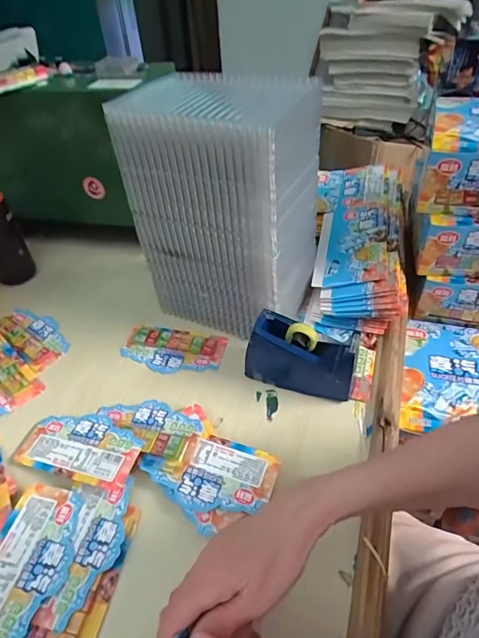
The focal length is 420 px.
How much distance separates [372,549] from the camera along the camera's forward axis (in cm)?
39.9

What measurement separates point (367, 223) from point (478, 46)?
131.4 centimetres

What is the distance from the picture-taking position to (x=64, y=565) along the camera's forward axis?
1.324 ft

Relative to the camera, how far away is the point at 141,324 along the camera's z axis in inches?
25.25

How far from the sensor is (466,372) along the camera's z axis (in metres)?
0.571

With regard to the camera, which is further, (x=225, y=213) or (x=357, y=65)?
(x=357, y=65)

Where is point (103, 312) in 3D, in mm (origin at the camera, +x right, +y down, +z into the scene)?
(-212, -10, 660)

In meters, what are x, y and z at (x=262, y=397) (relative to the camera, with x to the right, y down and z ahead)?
(0.029, 0.101, 0.543)

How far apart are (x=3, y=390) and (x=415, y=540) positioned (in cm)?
53.7

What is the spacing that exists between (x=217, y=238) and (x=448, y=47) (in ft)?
6.558

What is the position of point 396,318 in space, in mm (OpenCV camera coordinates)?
(212, 0, 574)

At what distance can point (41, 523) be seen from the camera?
0.427 m

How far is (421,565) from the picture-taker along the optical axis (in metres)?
0.451

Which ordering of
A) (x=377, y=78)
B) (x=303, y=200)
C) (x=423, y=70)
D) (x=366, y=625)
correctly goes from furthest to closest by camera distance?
(x=423, y=70)
(x=377, y=78)
(x=303, y=200)
(x=366, y=625)

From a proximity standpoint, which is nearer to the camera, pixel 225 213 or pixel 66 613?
pixel 66 613

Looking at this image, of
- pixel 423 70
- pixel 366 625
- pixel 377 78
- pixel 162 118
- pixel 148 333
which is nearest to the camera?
pixel 366 625

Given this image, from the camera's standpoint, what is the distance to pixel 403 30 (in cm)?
164.0

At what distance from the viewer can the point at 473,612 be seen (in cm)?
38.9

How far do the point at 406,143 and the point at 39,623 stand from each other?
3.213 ft

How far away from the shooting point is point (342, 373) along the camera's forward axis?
494 mm

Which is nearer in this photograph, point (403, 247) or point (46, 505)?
point (46, 505)

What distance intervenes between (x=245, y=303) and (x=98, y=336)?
0.236 metres

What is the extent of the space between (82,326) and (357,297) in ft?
1.340
